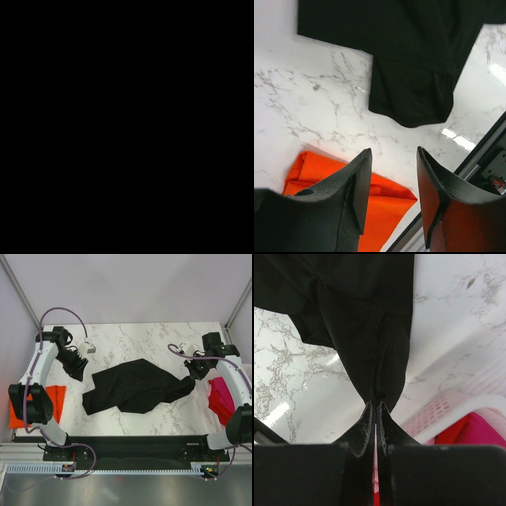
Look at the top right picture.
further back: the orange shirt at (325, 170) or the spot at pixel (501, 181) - the spot at pixel (501, 181)
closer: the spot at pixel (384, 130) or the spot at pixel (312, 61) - the spot at pixel (312, 61)
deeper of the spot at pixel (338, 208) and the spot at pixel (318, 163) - the spot at pixel (318, 163)
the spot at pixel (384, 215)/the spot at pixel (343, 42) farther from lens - the spot at pixel (384, 215)
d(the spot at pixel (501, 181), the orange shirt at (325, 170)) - 34.5 cm
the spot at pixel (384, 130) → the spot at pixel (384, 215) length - 15.4 cm
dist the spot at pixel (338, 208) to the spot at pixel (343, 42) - 21.9 cm
